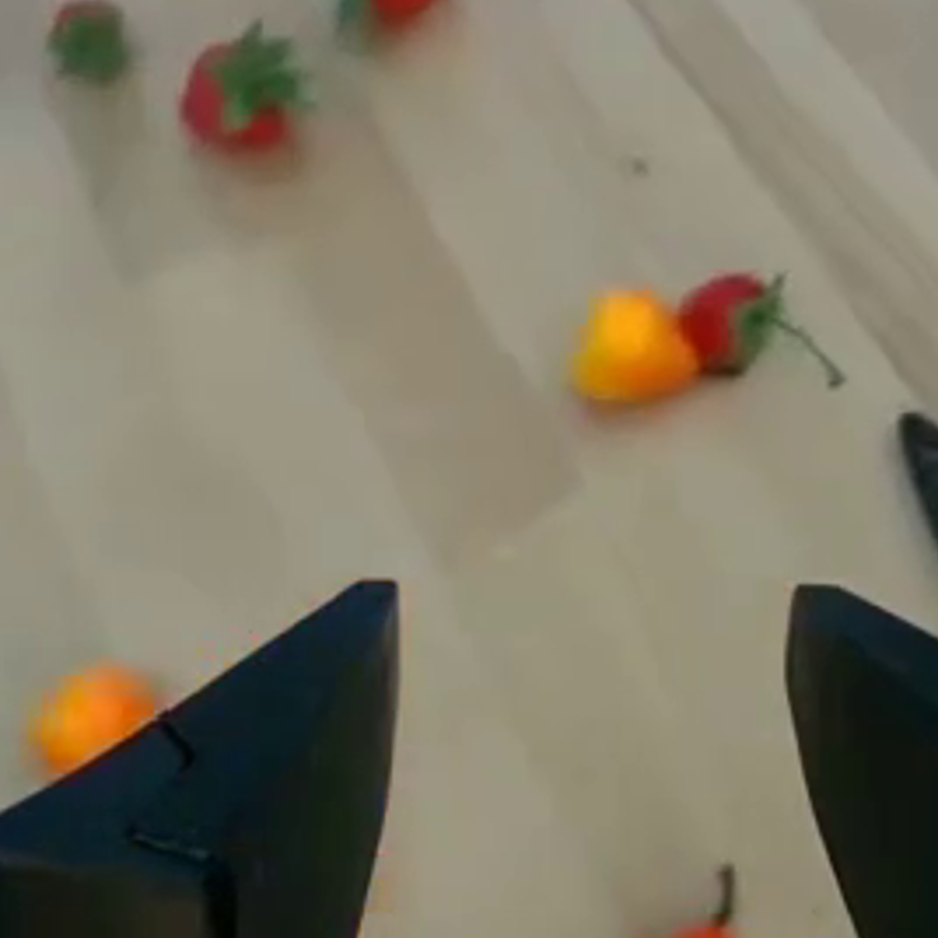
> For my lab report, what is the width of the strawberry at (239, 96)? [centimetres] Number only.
3.6
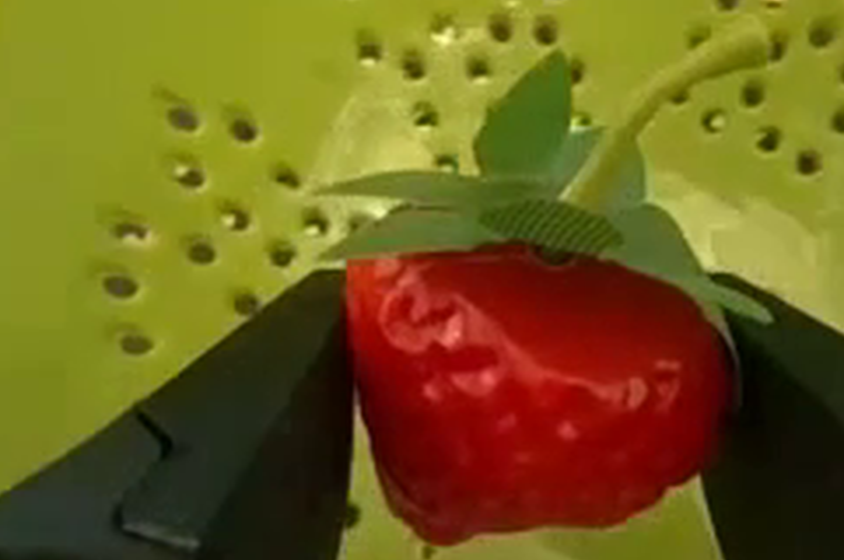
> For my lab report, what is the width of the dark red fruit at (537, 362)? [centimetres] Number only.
2.9
